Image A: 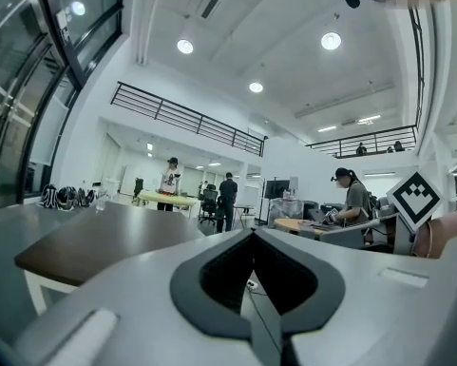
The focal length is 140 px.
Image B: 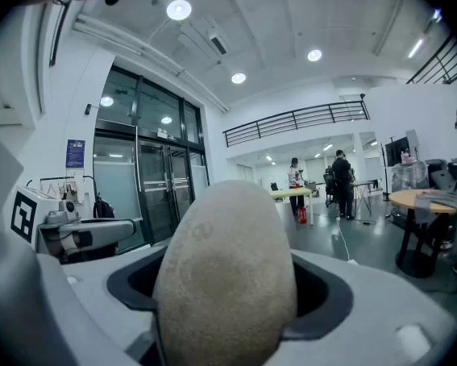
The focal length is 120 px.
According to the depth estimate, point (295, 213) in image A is 281 cm from the camera.
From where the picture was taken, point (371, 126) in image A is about 511 cm away.
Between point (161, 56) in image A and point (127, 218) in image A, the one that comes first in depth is point (127, 218) in image A.
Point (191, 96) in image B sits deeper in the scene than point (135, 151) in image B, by 148 cm.
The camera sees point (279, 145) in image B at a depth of 440 cm.
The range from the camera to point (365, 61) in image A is 234 cm.
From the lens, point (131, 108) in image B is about 224 cm away.
